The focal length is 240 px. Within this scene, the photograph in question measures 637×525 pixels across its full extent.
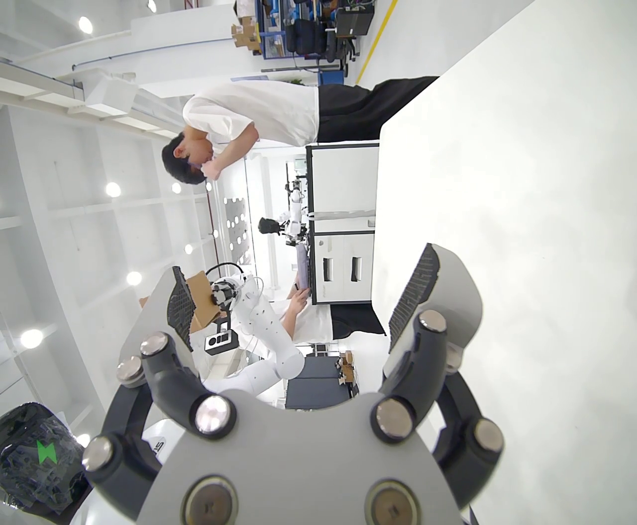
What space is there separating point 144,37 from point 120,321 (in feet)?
22.43

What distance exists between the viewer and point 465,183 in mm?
321

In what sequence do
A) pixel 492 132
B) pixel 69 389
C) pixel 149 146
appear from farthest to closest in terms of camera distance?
1. pixel 149 146
2. pixel 69 389
3. pixel 492 132

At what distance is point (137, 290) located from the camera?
6760 millimetres

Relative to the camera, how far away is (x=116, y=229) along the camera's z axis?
6283 millimetres

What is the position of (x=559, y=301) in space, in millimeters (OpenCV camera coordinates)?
(219, 38, 188)

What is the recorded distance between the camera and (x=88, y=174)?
570.4cm

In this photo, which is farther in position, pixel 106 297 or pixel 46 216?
pixel 106 297

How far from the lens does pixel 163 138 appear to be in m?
7.25

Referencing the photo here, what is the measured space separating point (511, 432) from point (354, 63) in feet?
16.07

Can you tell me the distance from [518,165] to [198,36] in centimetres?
675.8

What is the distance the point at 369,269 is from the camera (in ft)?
3.63

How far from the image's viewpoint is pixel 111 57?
468.2 centimetres

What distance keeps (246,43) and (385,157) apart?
20.585 feet

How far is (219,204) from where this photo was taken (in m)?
7.45

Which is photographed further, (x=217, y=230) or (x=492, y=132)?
(x=217, y=230)

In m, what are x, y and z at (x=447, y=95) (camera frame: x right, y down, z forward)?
(0.216, -0.248, 0.344)

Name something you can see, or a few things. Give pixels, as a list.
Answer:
- carton (201, 297)
